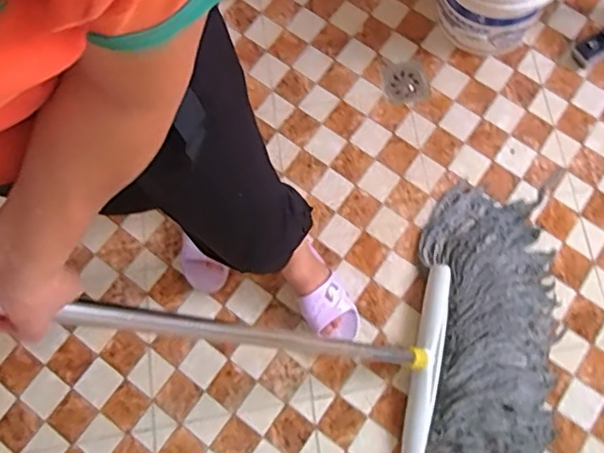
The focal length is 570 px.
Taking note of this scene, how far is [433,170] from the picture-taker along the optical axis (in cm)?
117.8

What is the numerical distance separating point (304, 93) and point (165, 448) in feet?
2.442

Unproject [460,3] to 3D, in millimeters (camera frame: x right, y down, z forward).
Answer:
(310, -436, 1043)

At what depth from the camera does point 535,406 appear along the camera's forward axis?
1.044 metres

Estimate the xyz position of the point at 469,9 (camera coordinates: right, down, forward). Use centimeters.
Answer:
(32.6, -42.2, 103.6)

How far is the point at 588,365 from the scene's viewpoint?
3.487ft

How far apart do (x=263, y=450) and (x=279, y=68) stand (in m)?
0.772

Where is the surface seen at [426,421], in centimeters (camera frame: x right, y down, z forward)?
(23.0, 34.7, 105.5)

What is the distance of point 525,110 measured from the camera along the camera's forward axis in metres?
1.169

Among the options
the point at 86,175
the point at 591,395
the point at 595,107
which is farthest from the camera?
the point at 595,107

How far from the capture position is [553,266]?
1107mm

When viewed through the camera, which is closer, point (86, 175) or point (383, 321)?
point (86, 175)

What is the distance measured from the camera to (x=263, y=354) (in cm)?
116.5

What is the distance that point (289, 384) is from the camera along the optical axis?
3.718 ft

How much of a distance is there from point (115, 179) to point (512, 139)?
0.969 meters

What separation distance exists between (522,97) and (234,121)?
816 mm

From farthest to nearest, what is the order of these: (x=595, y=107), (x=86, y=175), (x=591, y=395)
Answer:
(x=595, y=107), (x=591, y=395), (x=86, y=175)

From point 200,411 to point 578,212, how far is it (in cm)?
83.6

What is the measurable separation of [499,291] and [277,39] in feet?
2.381

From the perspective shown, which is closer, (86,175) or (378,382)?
(86,175)

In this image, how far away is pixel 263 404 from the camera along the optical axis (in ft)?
3.716

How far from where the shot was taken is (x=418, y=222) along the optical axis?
115.7 centimetres

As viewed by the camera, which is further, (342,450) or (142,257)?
(142,257)
